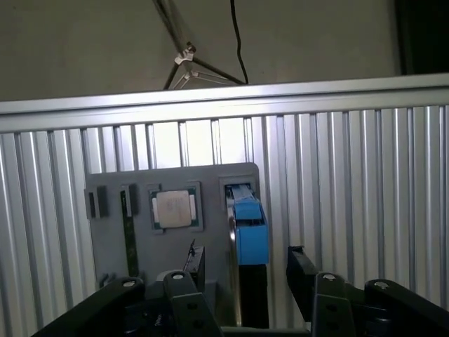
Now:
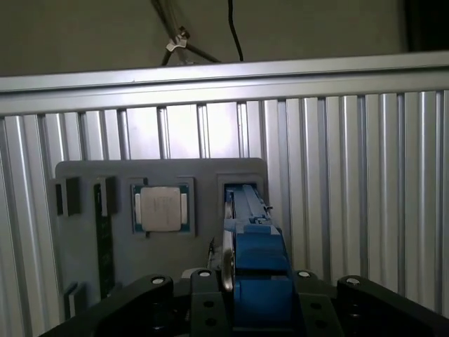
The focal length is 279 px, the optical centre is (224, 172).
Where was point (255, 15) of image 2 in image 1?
[256, 29]
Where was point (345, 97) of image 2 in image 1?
[332, 113]
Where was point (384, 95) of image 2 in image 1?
[365, 111]
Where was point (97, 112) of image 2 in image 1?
[129, 126]
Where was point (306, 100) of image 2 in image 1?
[300, 115]
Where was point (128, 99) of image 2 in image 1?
[154, 115]
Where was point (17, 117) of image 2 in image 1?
[63, 130]
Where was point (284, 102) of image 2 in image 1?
[282, 117]
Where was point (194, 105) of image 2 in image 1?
[208, 120]
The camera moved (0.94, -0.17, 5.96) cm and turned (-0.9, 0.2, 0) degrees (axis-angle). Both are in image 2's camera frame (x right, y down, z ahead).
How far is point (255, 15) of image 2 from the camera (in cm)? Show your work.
In image 1: (256, 29)
Lens distortion: small
With the camera's turn undone = (256, 29) rotated by (0.9, -0.2, 0) degrees = (255, 23)
Disparity in y = 23 − 15 = 8 px, too small to triangulate
Estimated depth ≈ 100.3 cm
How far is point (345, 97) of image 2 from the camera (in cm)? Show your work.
In image 1: (332, 113)
Lens distortion: small
With the camera's turn undone = (332, 113) rotated by (0.9, -0.2, 0) degrees = (331, 108)
Disparity in x = 331 − 345 = -14 px
Pixels from centre = 331 − 224 = 107 px
Depth = (focal length × move right − pixels from centre × move ahead) ÷ disparity = (279 × 0.94 − 107 × 5.96) ÷ (-14) = (262.26 − 637.72) ÷ (-14) = -375.46 ÷ (-14) = 26.8 cm
